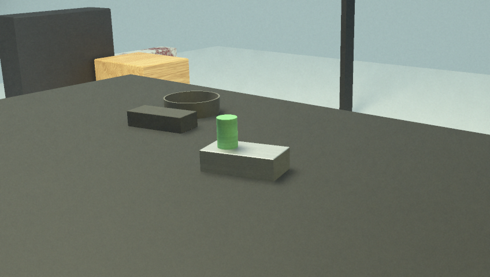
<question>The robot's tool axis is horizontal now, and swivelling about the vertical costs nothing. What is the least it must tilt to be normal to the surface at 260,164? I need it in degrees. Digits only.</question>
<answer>0</answer>
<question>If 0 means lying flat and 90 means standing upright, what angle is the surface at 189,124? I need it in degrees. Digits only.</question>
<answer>90</answer>
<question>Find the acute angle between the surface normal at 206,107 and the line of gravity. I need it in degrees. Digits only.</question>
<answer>89</answer>
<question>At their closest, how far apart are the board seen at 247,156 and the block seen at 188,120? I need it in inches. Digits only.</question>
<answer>3.7</answer>
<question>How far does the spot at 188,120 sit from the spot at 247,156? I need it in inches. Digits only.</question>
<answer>6.2</answer>
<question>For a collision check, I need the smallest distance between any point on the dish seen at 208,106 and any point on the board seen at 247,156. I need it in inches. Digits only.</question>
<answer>5.7</answer>
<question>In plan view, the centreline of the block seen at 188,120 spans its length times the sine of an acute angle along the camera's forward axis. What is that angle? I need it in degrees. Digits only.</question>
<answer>30</answer>
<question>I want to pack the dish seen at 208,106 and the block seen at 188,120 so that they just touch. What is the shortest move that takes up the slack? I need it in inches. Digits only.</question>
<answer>0.7</answer>
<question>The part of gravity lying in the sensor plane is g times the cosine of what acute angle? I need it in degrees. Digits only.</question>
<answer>16</answer>
